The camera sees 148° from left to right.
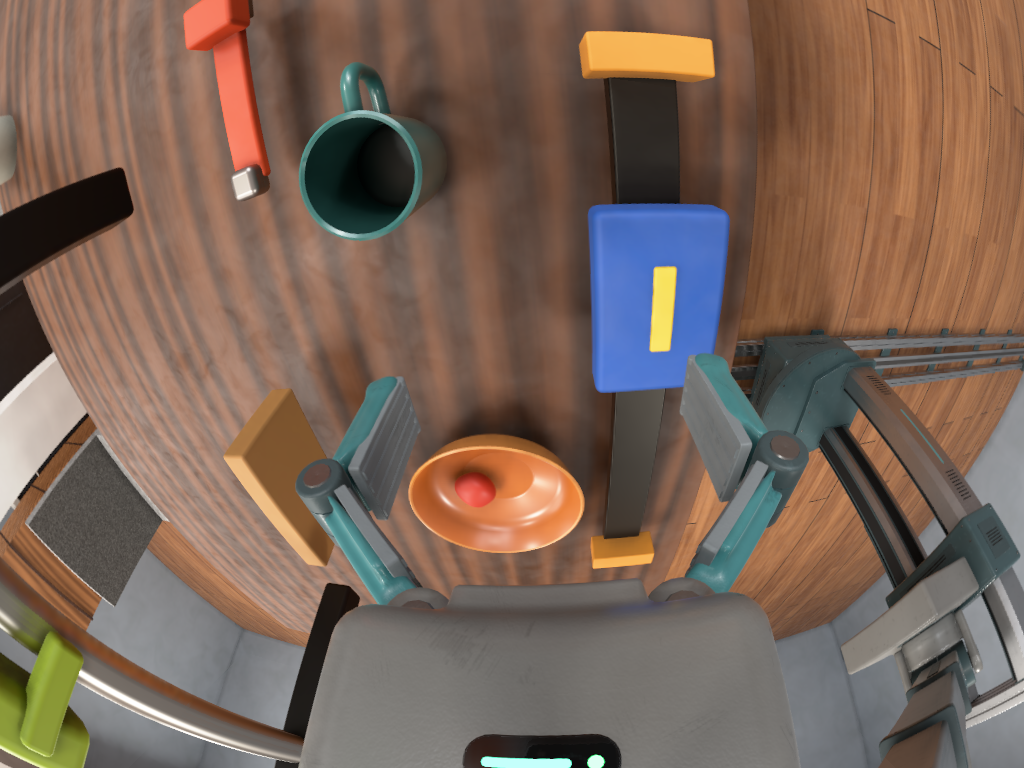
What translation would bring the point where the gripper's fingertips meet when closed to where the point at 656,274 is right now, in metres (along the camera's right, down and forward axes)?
(0.075, -0.069, 0.086)

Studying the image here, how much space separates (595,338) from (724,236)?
0.11m

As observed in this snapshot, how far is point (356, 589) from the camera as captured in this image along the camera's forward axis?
66.4 centimetres

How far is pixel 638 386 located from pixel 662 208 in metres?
0.12

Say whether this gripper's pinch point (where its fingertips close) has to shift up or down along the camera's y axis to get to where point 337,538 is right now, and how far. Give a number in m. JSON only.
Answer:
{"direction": "down", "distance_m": 0.036}

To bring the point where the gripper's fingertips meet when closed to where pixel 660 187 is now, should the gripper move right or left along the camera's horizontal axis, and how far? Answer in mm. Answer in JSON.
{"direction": "right", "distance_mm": 85}

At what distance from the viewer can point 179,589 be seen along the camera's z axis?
124.82 inches

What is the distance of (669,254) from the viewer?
0.708 feet

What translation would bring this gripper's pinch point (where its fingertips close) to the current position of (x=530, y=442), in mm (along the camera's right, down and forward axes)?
(5, 51, 229)

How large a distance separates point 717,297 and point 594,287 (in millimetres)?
82

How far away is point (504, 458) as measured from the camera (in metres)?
0.41

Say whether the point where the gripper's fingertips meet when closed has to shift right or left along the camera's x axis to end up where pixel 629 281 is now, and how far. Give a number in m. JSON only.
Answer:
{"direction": "right", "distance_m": 0.059}

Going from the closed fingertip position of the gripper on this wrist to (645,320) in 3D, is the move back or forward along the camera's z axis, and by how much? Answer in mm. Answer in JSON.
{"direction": "forward", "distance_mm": 107}

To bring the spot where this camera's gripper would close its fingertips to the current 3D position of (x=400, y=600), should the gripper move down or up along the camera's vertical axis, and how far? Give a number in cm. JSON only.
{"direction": "down", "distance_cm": 3.8}

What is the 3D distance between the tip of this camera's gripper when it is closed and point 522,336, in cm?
20.0

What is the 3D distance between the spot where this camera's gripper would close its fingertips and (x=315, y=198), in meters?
0.18

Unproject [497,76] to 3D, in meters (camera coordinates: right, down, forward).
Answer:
(-0.010, -0.208, 0.212)

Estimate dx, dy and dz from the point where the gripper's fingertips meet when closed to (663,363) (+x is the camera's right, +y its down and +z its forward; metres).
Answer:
(0.093, -0.017, 0.124)

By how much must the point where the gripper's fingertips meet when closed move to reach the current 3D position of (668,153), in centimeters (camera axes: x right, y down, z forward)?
(8.9, -15.1, 7.6)

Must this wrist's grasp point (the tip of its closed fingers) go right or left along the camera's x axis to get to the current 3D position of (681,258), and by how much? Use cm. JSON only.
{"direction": "right", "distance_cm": 9.0}
